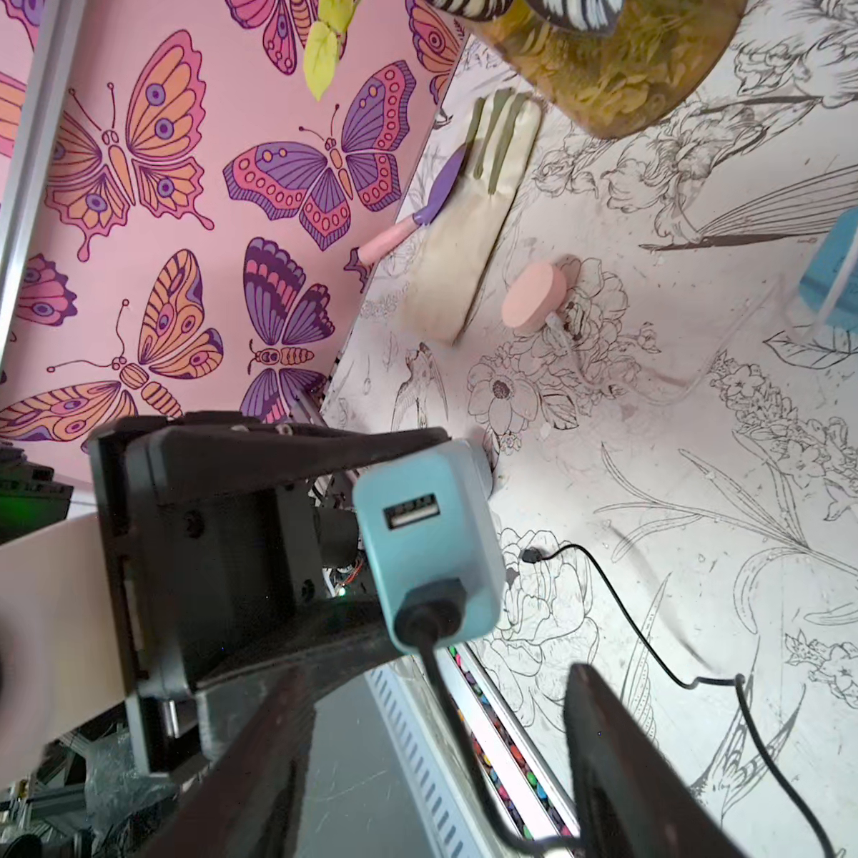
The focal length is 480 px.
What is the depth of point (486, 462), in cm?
43.3
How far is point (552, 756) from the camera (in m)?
0.336
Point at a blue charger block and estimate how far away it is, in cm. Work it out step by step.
Location: (422, 510)
Edge pixels: (369, 562), (495, 532)
Apparent size = √((495 - 369)² + (562 - 532)²) = 130 px
True size ≈ 2.9 cm
Distance = focal length · true size / apparent size = 480 · 2.9 / 130 = 10.7 cm
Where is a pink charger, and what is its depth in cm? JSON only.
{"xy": [536, 293], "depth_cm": 40.0}
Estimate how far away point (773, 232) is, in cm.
29.4
